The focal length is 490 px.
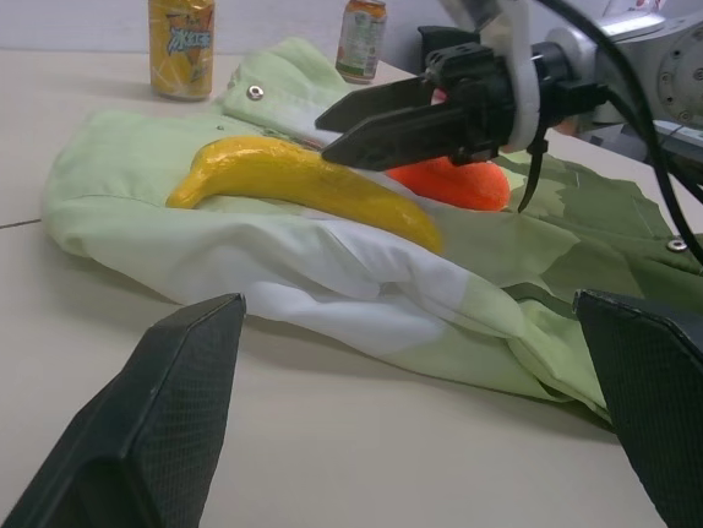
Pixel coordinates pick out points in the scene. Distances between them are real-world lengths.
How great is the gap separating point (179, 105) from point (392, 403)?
42.0cm

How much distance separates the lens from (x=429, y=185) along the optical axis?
339mm

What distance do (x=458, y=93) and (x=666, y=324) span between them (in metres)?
0.19

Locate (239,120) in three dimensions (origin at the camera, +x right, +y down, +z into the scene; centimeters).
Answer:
(-9.3, -12.0, 40.6)

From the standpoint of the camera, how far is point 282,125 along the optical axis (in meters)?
0.39

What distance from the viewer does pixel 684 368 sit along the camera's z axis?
67mm

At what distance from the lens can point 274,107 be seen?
0.41 m

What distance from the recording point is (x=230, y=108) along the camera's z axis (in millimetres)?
410

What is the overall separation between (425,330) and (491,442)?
0.189 feet

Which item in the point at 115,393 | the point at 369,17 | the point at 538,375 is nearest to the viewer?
the point at 115,393

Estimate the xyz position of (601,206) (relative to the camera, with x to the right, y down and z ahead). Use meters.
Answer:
(0.214, -0.049, 0.411)

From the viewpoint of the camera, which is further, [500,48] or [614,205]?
[614,205]

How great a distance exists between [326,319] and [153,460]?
0.522ft

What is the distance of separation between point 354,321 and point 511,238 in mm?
138

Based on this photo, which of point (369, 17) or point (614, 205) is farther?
point (369, 17)

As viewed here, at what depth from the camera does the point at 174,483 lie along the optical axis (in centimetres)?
6.5

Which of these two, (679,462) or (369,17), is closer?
(679,462)

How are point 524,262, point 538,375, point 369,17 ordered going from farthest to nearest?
1. point 369,17
2. point 524,262
3. point 538,375

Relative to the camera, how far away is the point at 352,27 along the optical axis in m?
0.71

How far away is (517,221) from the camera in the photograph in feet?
1.02

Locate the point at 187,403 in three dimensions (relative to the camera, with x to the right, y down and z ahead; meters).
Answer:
(-0.024, 0.021, 0.071)

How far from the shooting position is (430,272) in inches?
8.52
